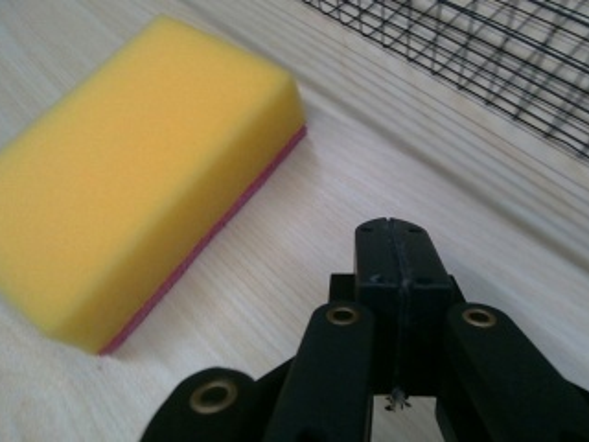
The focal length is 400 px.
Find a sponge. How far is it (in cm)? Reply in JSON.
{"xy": [126, 175], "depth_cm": 12.8}
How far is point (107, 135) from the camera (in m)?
0.14
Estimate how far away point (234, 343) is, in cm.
13.1
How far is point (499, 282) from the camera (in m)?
0.13
